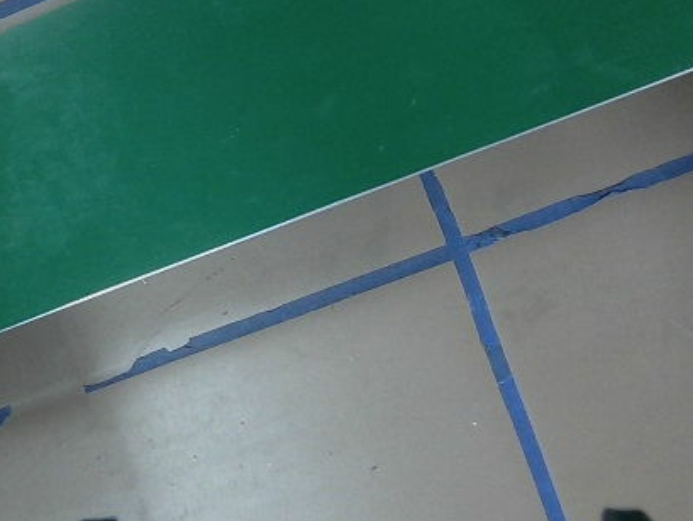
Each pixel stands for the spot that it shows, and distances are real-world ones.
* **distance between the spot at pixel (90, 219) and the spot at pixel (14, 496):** 214 millimeters.
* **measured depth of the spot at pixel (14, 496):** 503 millimeters.
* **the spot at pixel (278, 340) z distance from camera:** 487 millimeters.
